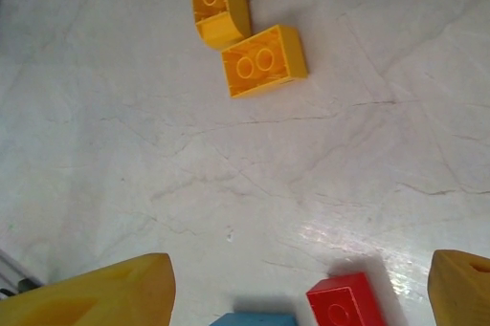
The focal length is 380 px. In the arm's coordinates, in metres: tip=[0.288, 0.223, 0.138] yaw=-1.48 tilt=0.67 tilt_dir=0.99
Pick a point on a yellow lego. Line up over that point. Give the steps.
Yellow lego: pixel (265, 62)
Going straight down, the gripper lands at: (425, 184)
Gap right in the picture ≈ -0.089 m
Gap up in the picture ≈ 0.068 m
Picture right, in the arm's axes = (cos(yaw), sin(yaw)) = (cos(-1.48), sin(-1.48)) = (0.091, -0.996)
Picture up, in the arm's axes = (-sin(yaw), cos(yaw)) = (0.996, 0.091)
Move = gap right × picture right + gap up × picture up = -0.089 × (0.091, -0.996) + 0.068 × (0.996, 0.091) = (0.060, 0.095) m
Target = tip + move = (0.288, 0.223) + (0.060, 0.095) = (0.348, 0.318) m
Distance to move = √(0.060² + 0.095²) = 0.112 m
Lined up before the move (within 0.02 m)? 0.112 ≥ 0.02, so no
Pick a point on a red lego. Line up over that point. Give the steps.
Red lego: pixel (342, 301)
Going straight down, the gripper lands at: (425, 184)
Gap right in the picture ≈ -0.041 m
Gap up in the picture ≈ -0.069 m
Picture right, in the arm's axes = (cos(yaw), sin(yaw)) = (cos(-1.48), sin(-1.48)) = (0.091, -0.996)
Picture up, in the arm's axes = (-sin(yaw), cos(yaw)) = (0.996, 0.091)
Move = gap right × picture right + gap up × picture up = -0.041 × (0.091, -0.996) + (-0.069) × (0.996, 0.091) = (-0.072, 0.035) m
Target = tip + move = (0.288, 0.223) + (-0.072, 0.035) = (0.216, 0.258) m
Distance to move = √((-0.072)² + 0.035²) = 0.080 m
Lined up before the move (within 0.02 m)? 0.080 ≥ 0.02, so no
